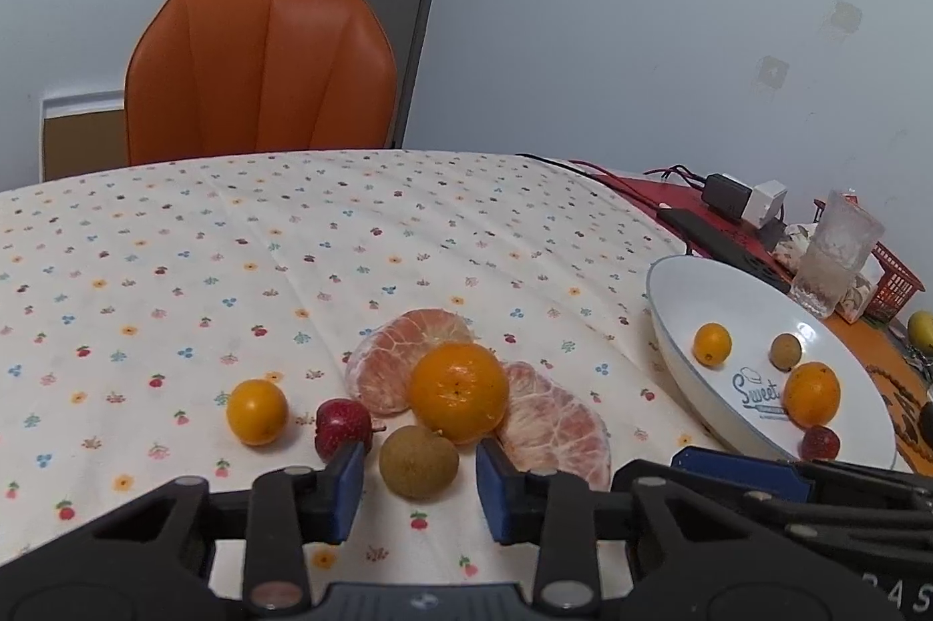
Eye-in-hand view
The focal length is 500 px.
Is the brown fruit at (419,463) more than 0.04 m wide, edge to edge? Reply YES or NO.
NO
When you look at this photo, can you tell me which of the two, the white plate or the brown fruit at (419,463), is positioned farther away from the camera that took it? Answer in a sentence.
Of the pair the white plate and the brown fruit at (419,463), the one farther out is the white plate.
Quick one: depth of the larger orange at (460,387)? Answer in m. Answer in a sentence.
The z-distance from the camera to the larger orange at (460,387) is 0.182 m.
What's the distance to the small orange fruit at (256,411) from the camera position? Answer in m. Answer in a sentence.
Seen from the camera, the small orange fruit at (256,411) lies at a depth of 0.169 m.
